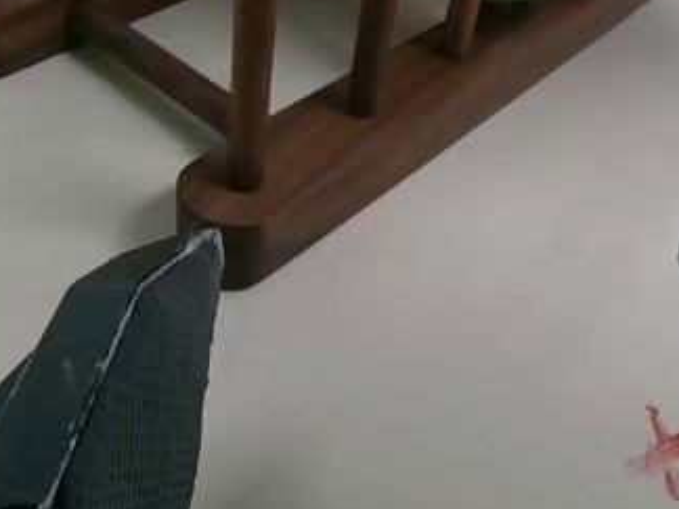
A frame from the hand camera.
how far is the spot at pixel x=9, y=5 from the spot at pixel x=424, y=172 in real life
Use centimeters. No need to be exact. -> 11 cm
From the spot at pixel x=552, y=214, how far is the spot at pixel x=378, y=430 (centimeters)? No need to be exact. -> 8 cm
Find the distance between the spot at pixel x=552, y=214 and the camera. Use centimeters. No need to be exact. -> 21 cm
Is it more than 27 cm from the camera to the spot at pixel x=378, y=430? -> No
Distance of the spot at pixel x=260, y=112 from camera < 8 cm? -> No
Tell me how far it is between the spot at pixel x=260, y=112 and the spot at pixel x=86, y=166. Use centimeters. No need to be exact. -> 6 cm
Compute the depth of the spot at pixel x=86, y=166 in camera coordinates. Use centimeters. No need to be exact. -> 20 cm
